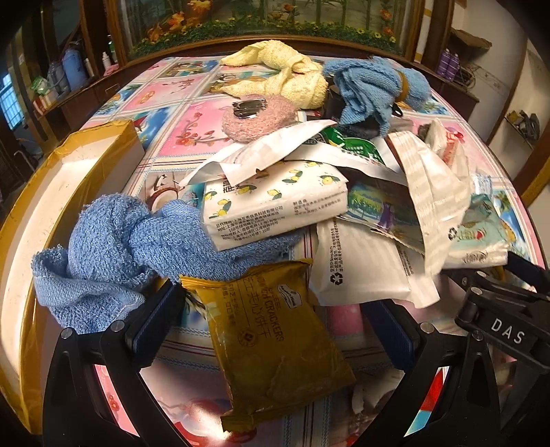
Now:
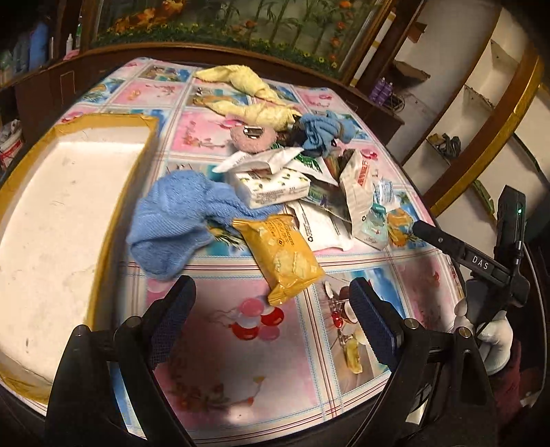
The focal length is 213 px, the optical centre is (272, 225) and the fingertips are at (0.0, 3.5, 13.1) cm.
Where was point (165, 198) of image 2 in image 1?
[71, 246]
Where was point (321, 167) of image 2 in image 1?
[383, 154]
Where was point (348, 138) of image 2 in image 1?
[418, 98]
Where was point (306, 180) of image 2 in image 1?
[336, 181]
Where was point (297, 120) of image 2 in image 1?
[331, 81]
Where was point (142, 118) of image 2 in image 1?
[116, 124]
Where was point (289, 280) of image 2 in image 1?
[255, 407]
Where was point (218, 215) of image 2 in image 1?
[153, 268]
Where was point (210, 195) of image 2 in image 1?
[139, 233]
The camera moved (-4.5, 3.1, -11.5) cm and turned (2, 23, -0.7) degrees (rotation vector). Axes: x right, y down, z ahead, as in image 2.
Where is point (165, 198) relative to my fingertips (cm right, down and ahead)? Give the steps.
In image 1: (71, 246)
Lens distortion: too large to triangulate
Estimated depth ≈ 14.0 cm
Right of the camera ≈ -7.8 cm
Down from the camera ≈ -1.9 cm
From the fingertips = (right, down, depth) - fingertips = (-7.8, -1.9, 14.0) - (0.0, 3.5, 13.1) = (-7.8, -5.4, 0.9) cm
Between the fingers? no
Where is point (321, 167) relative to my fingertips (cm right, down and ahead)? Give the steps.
In image 1: (383, 154)
Lens distortion: too large to triangulate
Estimated depth ≈ 28.1 cm
Right of the camera ≈ 6.8 cm
Down from the camera ≈ -8.0 cm
From the fingertips = (right, down, depth) - fingertips = (6.8, -8.0, 28.1) - (0.0, 3.5, 13.1) = (6.8, -11.5, 15.0) cm
Between the fingers? no
